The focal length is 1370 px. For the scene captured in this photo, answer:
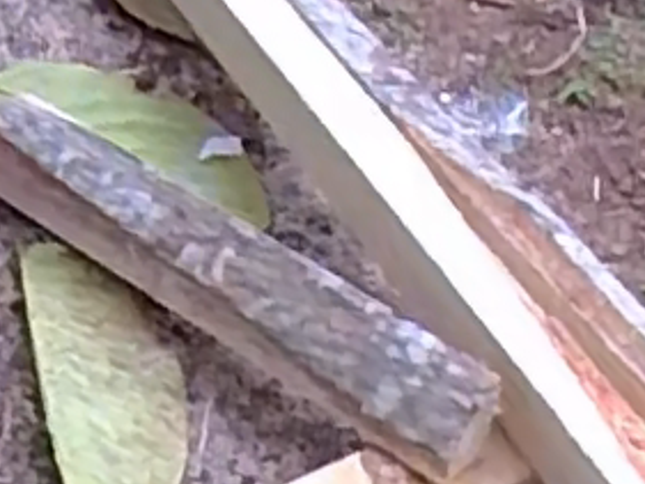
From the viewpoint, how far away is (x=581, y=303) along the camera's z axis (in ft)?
2.420

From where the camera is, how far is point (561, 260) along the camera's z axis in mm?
762

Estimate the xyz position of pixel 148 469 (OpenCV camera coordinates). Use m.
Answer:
(-0.090, 0.118, 0.713)

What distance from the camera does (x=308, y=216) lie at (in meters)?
0.858

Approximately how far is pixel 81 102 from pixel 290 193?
16.3 centimetres

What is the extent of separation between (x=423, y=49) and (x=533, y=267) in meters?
0.257

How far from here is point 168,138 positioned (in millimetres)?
876

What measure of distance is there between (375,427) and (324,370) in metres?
0.043

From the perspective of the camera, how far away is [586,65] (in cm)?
95.1

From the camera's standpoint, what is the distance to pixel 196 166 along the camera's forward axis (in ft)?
2.832

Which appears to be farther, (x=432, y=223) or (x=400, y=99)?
(x=400, y=99)

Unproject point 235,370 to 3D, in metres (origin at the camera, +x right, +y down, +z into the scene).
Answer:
(-0.049, 0.073, 0.781)

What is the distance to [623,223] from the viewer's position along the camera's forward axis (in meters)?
0.864

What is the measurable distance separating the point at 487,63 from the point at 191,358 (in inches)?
12.31

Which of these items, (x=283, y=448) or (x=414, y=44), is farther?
(x=414, y=44)

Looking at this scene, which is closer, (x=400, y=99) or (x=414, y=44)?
(x=400, y=99)

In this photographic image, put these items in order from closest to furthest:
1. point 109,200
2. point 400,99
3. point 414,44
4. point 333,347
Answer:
point 333,347 < point 109,200 < point 400,99 < point 414,44

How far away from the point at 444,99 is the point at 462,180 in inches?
5.51

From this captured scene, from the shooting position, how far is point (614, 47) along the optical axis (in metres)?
0.961

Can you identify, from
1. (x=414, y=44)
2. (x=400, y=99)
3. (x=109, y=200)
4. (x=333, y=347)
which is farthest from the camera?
(x=414, y=44)

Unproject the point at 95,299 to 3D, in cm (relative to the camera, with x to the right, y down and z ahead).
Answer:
(-13.2, 3.3, 79.9)

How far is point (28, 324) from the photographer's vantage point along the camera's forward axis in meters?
0.783

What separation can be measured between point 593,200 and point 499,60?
0.134 metres
